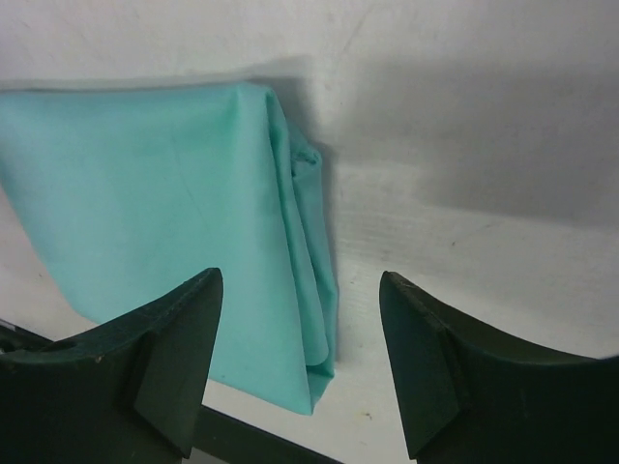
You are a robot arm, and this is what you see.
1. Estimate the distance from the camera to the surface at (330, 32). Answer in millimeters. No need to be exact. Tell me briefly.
Somewhere near 146 millimetres.
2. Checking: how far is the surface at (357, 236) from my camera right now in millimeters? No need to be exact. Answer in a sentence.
It's 200 millimetres away.
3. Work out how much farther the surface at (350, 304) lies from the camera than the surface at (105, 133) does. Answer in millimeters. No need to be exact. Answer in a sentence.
The surface at (350, 304) sits 32 millimetres further back.
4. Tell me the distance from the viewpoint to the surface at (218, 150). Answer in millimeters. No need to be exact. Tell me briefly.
Looks like 179 millimetres.
